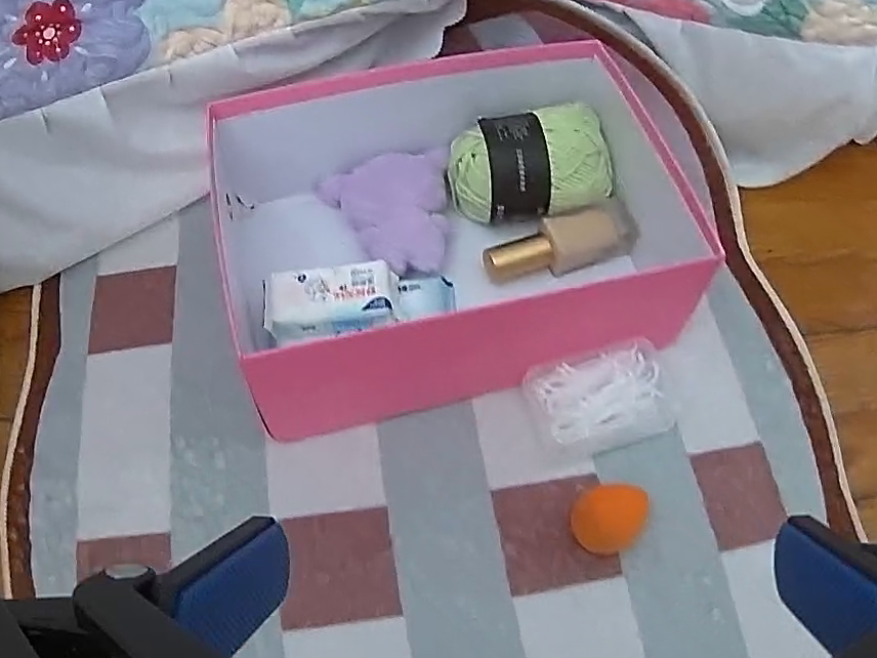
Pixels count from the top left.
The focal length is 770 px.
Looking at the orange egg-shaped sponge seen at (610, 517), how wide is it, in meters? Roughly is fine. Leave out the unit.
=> 0.04
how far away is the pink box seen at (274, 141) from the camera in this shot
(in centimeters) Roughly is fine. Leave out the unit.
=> 50
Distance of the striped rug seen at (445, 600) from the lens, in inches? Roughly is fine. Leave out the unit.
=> 17
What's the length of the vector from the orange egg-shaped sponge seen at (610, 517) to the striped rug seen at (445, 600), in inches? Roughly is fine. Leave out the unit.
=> 4
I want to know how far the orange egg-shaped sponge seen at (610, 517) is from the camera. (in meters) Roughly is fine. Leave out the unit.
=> 0.43
